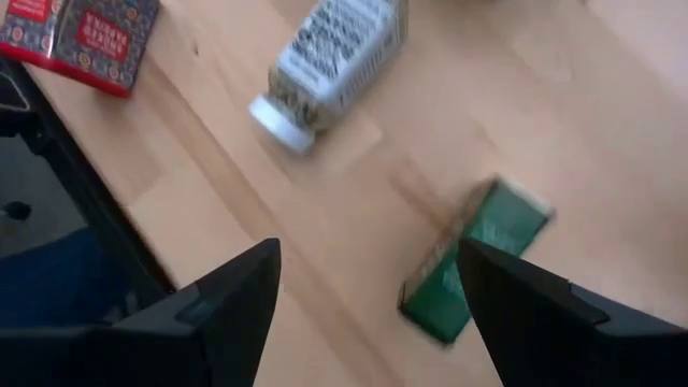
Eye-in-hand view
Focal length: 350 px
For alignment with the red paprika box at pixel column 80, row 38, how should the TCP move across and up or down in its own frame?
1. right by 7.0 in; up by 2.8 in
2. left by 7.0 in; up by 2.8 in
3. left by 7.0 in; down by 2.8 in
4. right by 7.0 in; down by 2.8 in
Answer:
2
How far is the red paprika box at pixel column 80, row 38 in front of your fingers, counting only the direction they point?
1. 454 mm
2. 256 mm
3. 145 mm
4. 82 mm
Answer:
3
